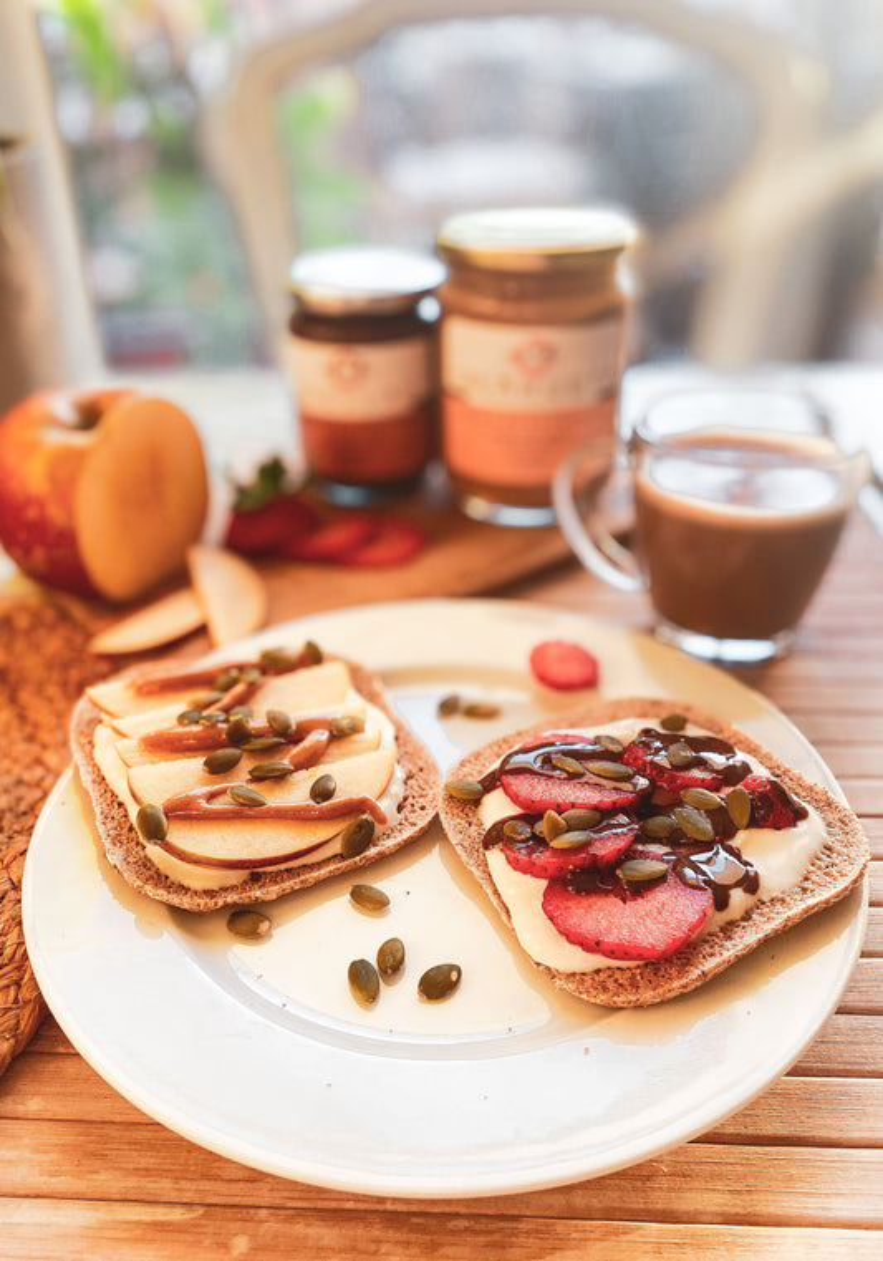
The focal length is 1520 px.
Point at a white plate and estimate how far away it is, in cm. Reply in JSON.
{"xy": [421, 1058], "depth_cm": 39.2}
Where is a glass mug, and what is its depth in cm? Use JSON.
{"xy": [716, 514], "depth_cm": 52.2}
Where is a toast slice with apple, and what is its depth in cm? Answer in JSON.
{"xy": [247, 774], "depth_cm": 45.5}
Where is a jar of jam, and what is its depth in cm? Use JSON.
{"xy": [527, 350], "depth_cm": 59.2}
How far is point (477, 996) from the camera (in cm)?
40.9
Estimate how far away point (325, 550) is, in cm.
62.6
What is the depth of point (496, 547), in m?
0.63
